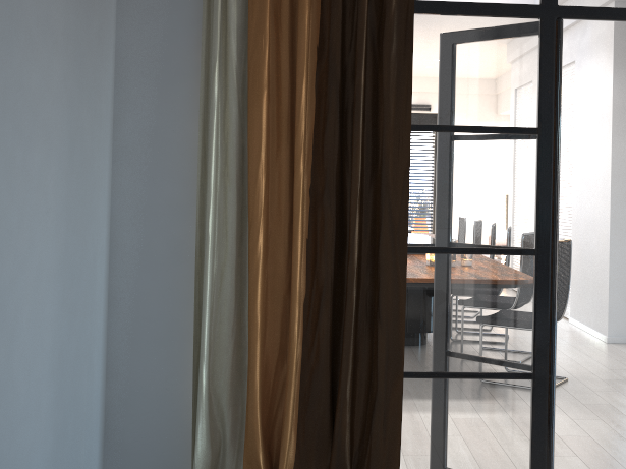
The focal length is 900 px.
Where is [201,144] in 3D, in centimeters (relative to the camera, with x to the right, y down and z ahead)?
(-43, -35, 349)

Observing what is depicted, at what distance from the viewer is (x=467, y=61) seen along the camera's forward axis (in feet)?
12.3

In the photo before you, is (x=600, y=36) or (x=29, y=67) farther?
(x=600, y=36)

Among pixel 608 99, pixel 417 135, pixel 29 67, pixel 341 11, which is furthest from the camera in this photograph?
pixel 608 99

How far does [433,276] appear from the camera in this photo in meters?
3.79

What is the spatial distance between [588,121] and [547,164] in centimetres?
518

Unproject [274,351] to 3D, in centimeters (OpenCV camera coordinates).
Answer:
(-14, 44, 349)

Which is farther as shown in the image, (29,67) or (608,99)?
(608,99)

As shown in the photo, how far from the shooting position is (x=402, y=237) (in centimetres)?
337

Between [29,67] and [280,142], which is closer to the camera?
[29,67]

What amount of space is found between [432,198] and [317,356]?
83 cm

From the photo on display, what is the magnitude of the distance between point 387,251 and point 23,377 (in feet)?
4.53

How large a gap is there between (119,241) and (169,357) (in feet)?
1.61

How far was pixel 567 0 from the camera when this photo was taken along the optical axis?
12.2 ft

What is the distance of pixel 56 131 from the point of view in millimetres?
2786

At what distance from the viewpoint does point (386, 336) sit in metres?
3.38

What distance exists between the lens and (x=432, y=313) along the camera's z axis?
3.80 m

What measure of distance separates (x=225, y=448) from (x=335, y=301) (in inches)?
27.6

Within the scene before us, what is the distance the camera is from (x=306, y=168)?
3.47 metres

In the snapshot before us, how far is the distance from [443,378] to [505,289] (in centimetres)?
46

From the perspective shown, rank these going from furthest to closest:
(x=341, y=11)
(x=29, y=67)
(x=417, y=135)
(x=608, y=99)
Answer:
(x=608, y=99) > (x=417, y=135) > (x=341, y=11) > (x=29, y=67)

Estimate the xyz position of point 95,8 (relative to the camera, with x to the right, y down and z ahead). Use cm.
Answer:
(-77, -80, 319)

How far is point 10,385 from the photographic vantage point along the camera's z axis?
2.47m
